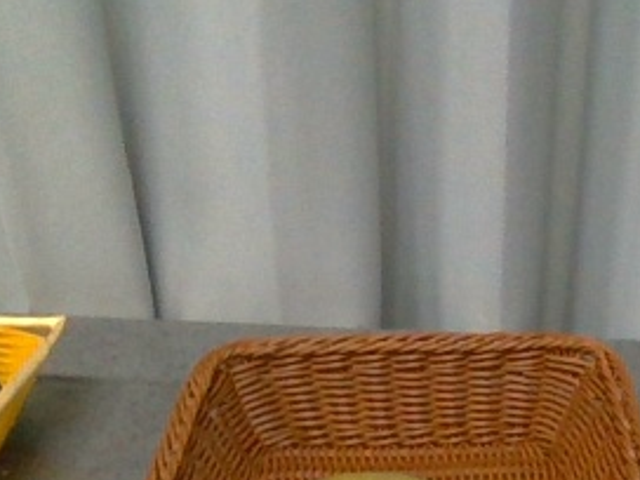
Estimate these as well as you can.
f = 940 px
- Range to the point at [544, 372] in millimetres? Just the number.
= 531
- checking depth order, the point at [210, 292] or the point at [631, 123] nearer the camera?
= point at [631, 123]
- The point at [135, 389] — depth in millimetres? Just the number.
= 641
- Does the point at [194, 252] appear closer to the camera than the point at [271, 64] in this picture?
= Nope
